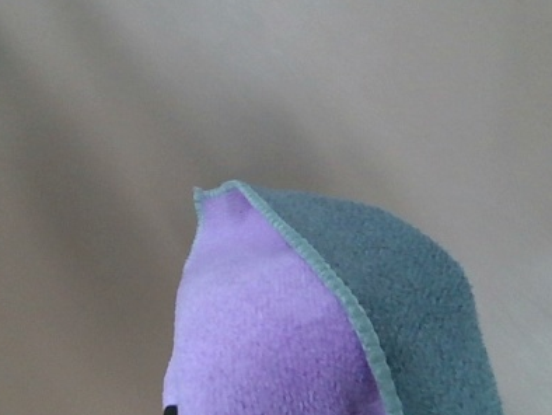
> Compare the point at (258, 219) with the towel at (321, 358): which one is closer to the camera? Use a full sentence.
Between the towel at (321, 358) and the point at (258, 219), the nearer to the camera turns out to be the towel at (321, 358).
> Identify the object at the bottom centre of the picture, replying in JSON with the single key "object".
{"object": "cloth"}
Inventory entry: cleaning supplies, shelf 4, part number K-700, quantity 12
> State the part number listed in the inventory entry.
K-700
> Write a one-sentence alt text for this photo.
A soft two-tone cloth with a stitched edge is seen up close against a plain, blurry greyish-brown background.
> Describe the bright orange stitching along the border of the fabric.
The stitching is grey-green, not orange.
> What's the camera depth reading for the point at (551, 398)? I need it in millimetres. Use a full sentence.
The point at (551, 398) appears at a camera distance of 372 mm.
